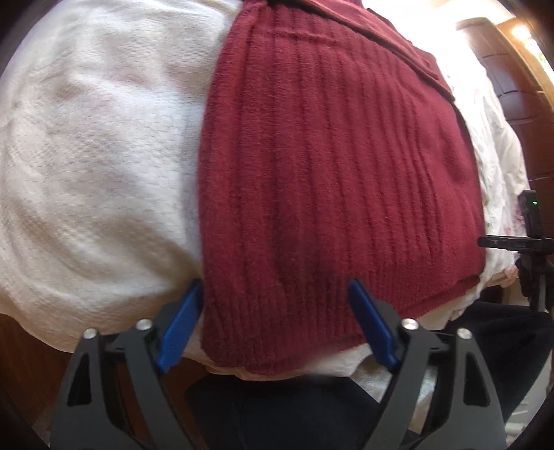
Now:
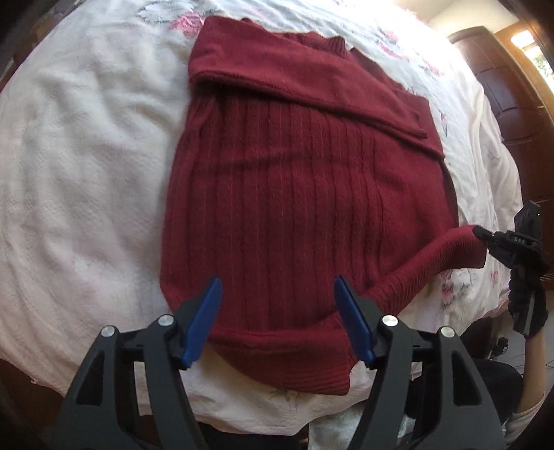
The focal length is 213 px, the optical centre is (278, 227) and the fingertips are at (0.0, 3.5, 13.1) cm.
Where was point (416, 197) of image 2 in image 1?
[437, 115]
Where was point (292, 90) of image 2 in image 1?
[328, 11]
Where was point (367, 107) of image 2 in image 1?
[388, 38]
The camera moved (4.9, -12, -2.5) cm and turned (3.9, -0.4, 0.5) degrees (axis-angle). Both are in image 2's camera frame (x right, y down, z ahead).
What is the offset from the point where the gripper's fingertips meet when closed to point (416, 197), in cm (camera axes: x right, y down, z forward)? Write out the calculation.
In image 1: (437, 115)
Lens distortion: too large to triangulate
Depth ≈ 27.2 cm
Right of the camera ≈ 20.9 cm
Down from the camera ≈ -4.6 cm
Offset = (right, down, depth) − fingertips = (20.9, -4.6, 27.2) − (0.0, 3.5, 13.1) = (20.9, -8.1, 14.1) cm
Between the fingers? no
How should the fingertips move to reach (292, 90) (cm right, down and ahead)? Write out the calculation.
In image 1: (328, 11)
Lens distortion: too large to triangulate
Depth ≈ 20.5 cm
Right of the camera ≈ 1.5 cm
Down from the camera ≈ -15.6 cm
Offset = (right, down, depth) − fingertips = (1.5, -15.6, 20.5) − (0.0, 3.5, 13.1) = (1.5, -19.1, 7.4) cm
Between the fingers? no
